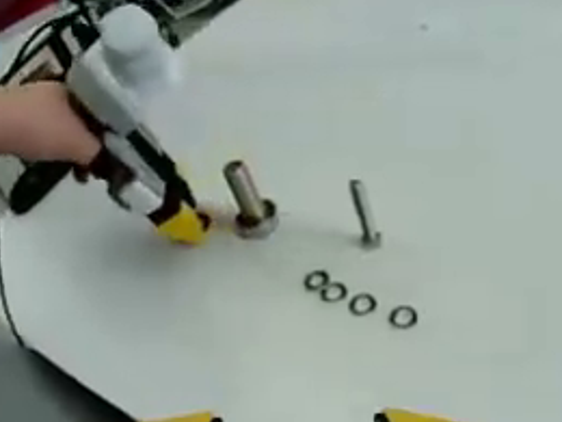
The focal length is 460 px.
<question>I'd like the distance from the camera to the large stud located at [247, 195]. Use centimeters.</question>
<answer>36.3 centimetres</answer>
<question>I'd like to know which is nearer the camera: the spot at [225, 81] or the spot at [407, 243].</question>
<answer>The spot at [407, 243]</answer>
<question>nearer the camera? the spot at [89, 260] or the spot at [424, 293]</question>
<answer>The spot at [424, 293]</answer>
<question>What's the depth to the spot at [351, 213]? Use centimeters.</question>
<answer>36.9 centimetres</answer>
